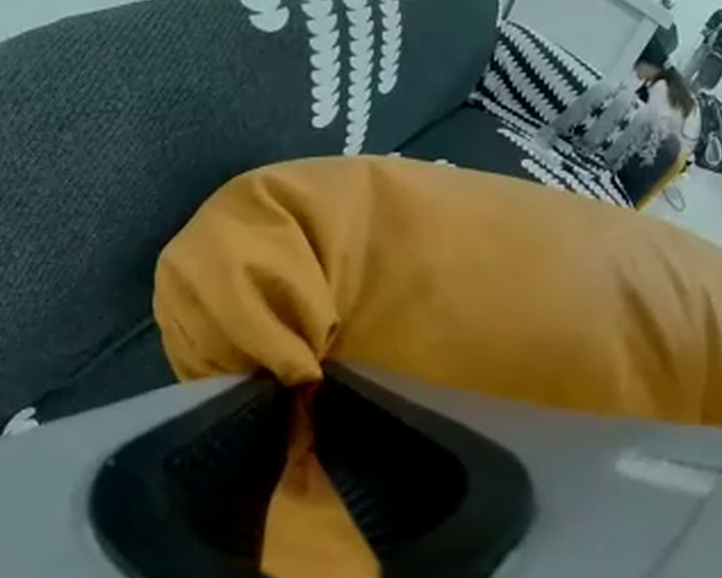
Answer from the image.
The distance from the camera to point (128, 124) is 7.5in.
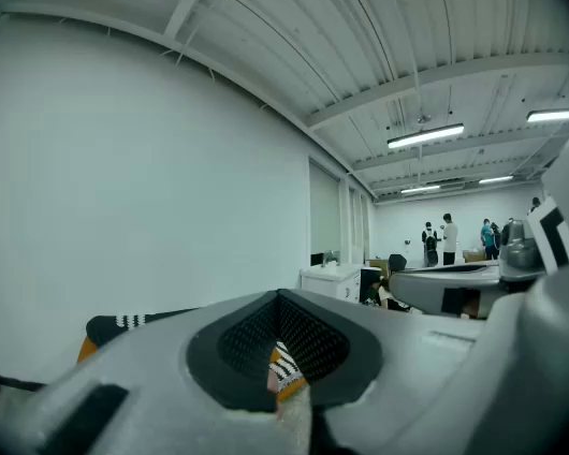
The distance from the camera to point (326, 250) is 110.7in.
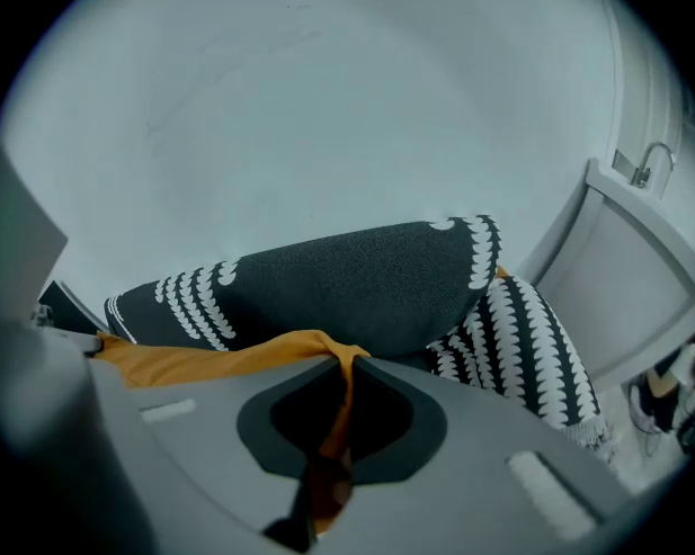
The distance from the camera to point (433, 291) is 11.0in.
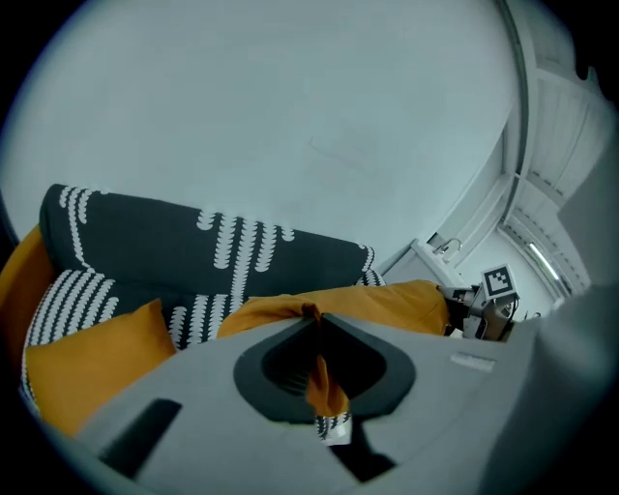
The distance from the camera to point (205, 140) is 10.7in.
